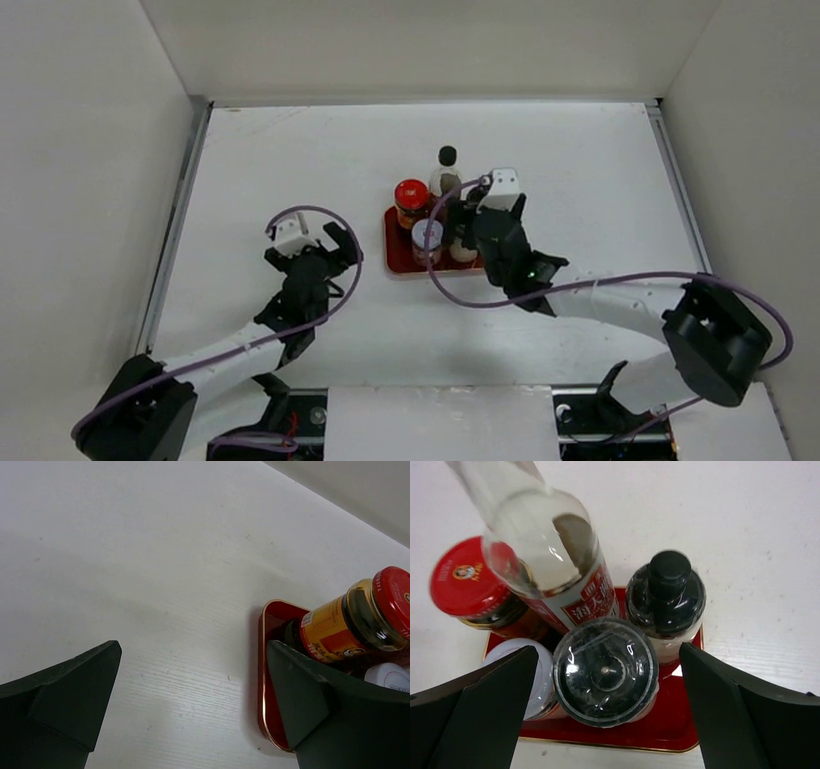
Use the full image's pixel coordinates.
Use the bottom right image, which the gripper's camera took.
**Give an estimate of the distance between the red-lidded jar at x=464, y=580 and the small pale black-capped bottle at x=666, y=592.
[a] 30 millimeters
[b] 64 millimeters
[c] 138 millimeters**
[c]

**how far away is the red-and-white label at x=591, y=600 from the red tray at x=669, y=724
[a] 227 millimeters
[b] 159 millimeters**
[b]

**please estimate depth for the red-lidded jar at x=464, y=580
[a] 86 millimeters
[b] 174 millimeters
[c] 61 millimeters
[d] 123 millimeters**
[b]

